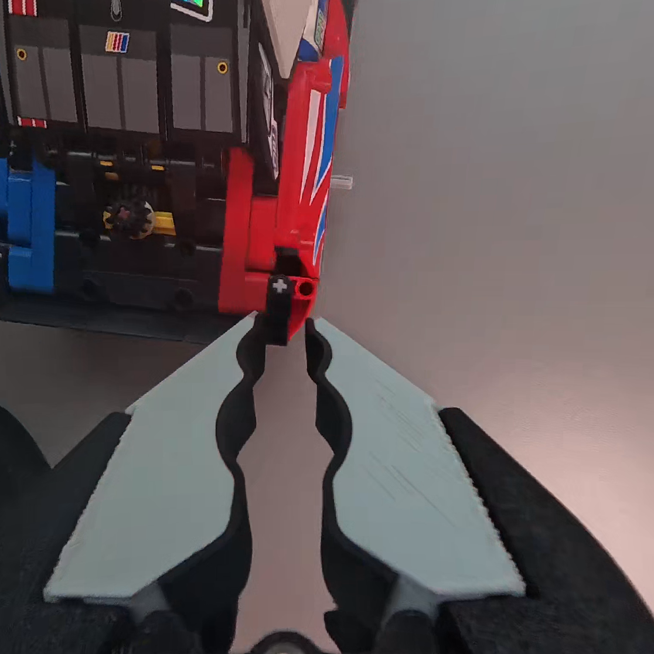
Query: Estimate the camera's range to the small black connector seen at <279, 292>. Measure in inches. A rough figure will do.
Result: 6
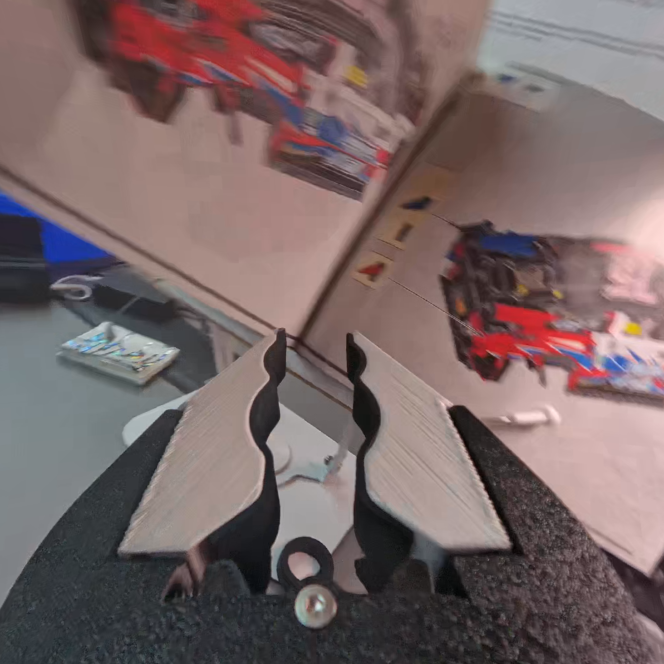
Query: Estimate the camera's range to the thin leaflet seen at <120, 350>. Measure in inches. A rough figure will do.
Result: 17
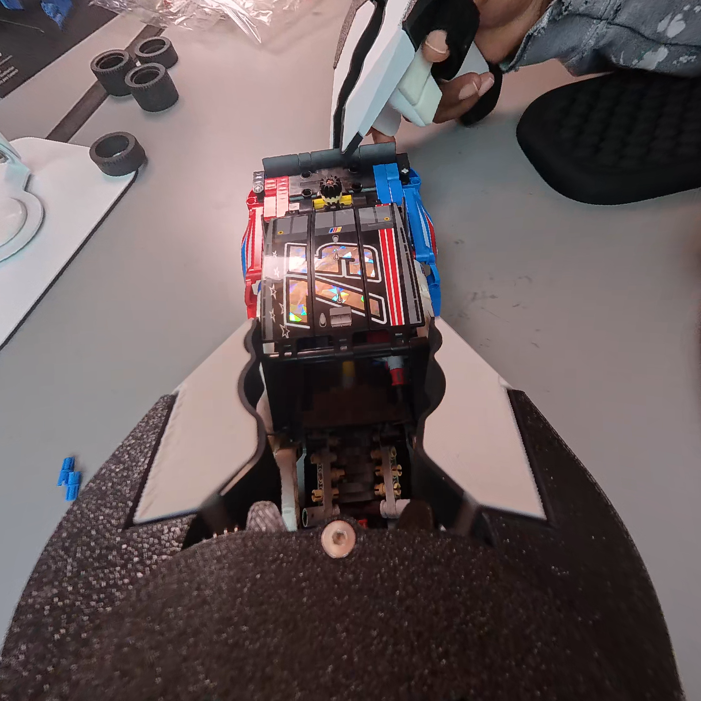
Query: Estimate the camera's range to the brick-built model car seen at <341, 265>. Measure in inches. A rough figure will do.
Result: 6
